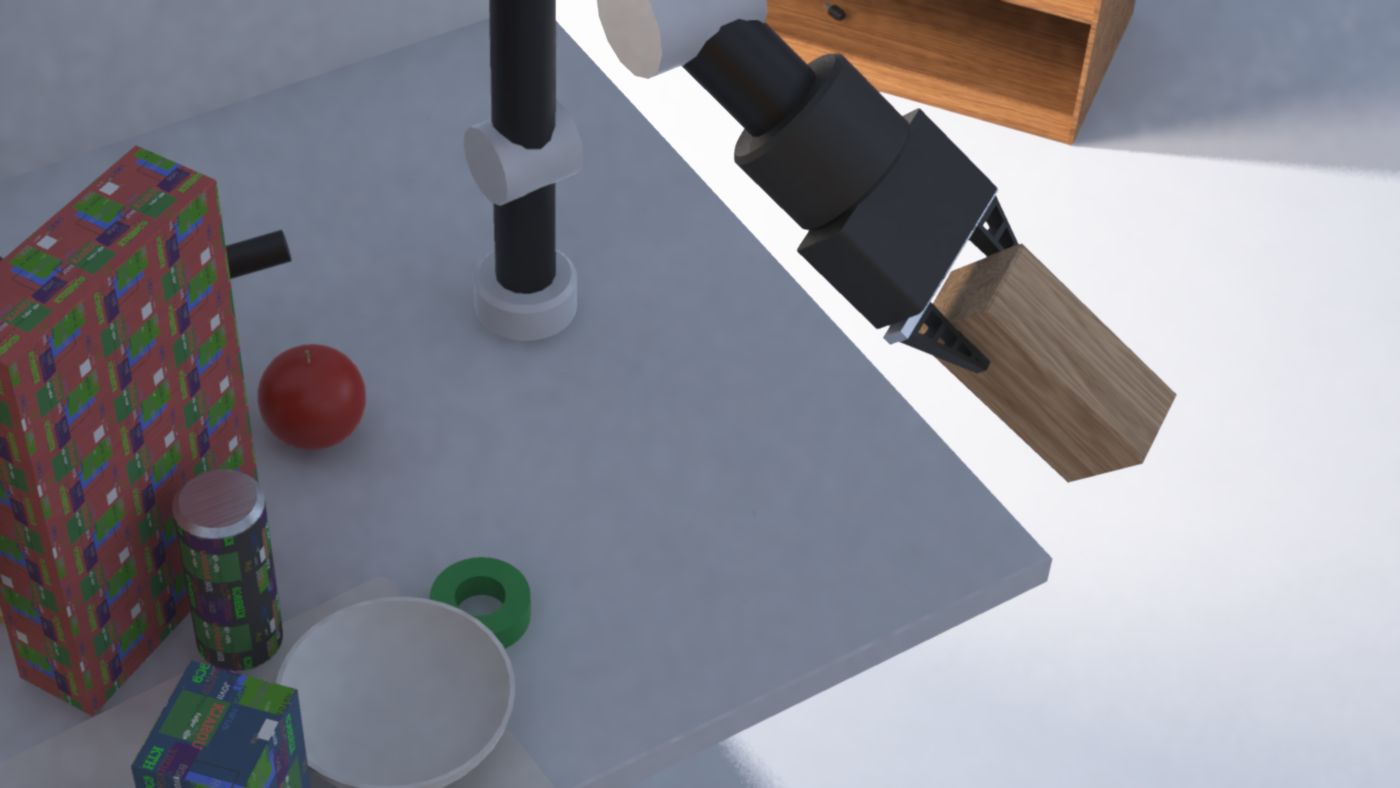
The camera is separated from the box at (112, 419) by 1.30 metres.
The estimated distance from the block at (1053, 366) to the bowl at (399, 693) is 0.50 metres.
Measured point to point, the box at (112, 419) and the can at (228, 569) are 0.12 metres apart.
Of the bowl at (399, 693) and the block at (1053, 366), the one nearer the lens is the block.
